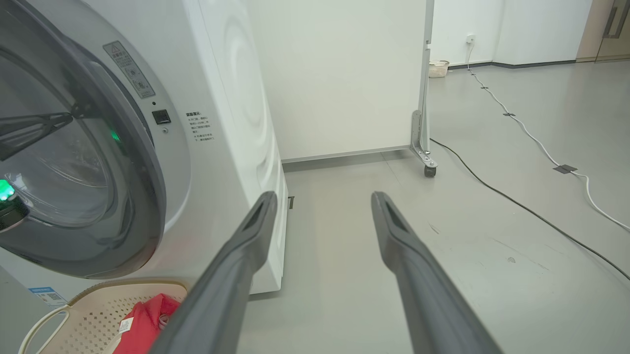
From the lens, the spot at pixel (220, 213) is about 0.437 m away.
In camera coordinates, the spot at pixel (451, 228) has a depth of 0.728 m.
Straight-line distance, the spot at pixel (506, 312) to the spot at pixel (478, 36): 3.027 m.
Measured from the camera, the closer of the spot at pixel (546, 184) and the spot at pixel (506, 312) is the spot at pixel (506, 312).
